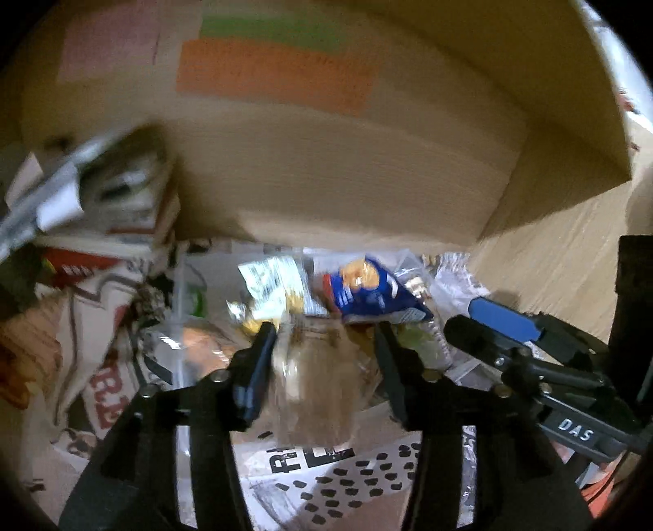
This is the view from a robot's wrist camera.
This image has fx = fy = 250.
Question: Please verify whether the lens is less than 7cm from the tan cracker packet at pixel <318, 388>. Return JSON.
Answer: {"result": false}

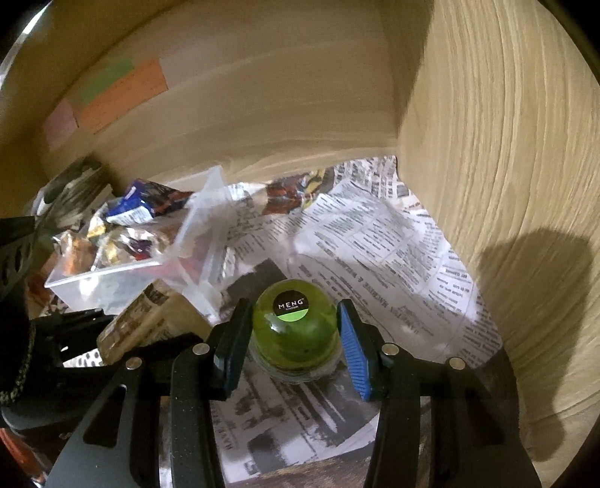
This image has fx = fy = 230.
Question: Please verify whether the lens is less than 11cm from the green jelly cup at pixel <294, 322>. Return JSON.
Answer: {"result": true}

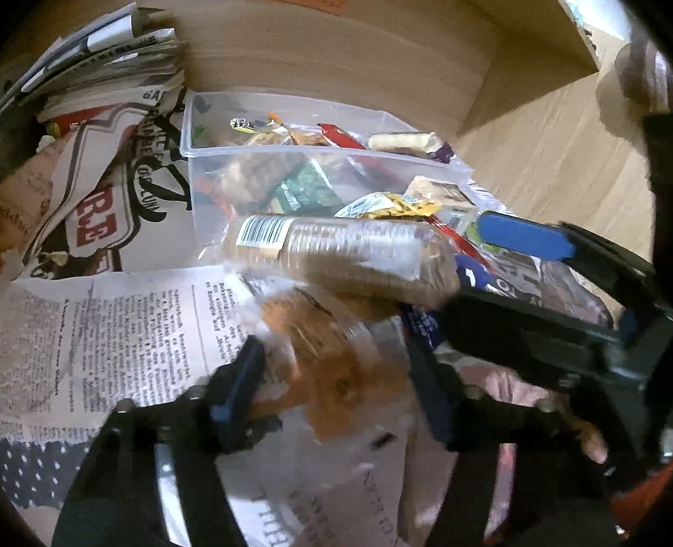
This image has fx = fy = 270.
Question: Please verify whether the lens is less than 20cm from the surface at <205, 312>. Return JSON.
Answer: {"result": true}

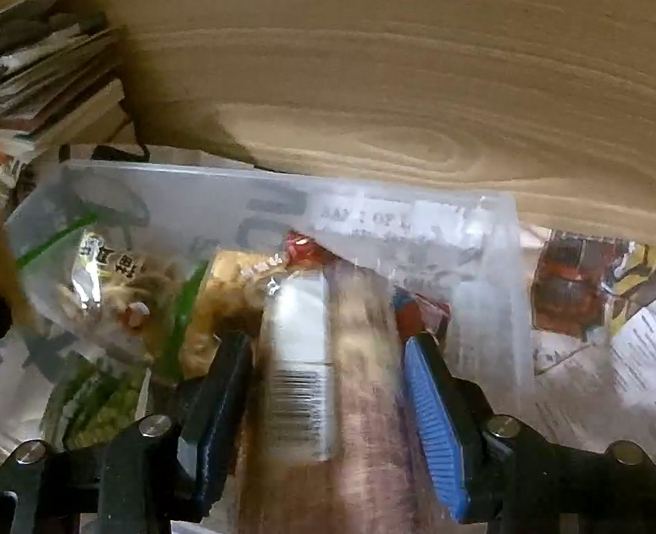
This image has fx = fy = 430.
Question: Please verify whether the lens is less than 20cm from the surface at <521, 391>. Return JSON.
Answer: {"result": true}

